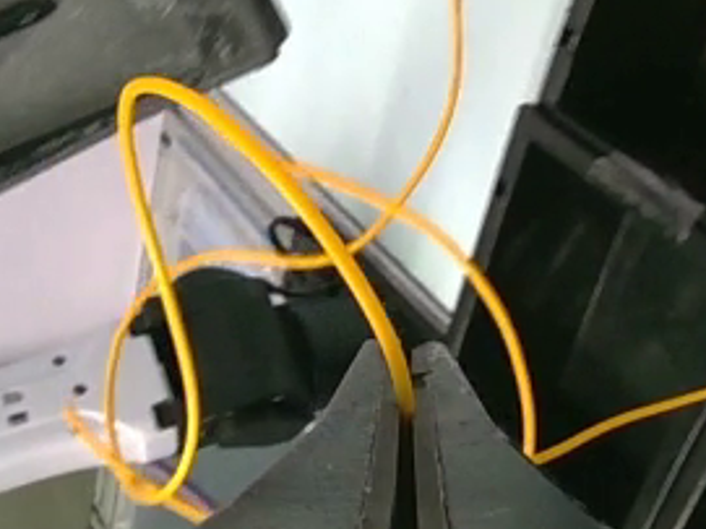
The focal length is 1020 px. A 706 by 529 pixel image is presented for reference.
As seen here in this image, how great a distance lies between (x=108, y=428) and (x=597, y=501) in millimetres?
225

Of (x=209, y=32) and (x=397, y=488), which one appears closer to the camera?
(x=397, y=488)

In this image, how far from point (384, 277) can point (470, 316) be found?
0.579ft

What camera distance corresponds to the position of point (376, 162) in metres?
0.596

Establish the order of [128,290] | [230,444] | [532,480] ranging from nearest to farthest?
1. [532,480]
2. [230,444]
3. [128,290]

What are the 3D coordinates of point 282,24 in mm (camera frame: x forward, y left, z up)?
(174, 12, 41)

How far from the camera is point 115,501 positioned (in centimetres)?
103.0

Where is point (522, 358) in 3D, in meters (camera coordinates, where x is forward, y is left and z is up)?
(0.460, -0.077, -0.042)

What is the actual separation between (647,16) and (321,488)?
317mm

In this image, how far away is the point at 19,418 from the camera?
481mm

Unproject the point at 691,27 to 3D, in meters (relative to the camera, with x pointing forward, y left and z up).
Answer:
(0.383, -0.131, 0.091)

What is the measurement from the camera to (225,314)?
0.516m

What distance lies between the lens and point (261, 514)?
0.282 ft

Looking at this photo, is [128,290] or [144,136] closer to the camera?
[144,136]

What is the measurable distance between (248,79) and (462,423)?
626 mm

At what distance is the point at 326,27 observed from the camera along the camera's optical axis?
621 mm

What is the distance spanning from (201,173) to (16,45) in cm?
61.3

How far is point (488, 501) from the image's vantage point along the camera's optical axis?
87 millimetres

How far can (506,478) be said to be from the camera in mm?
93

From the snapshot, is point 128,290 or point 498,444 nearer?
point 498,444

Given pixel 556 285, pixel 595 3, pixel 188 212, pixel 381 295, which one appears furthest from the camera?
pixel 188 212

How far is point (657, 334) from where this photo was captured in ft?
1.428

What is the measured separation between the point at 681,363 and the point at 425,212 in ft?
0.599
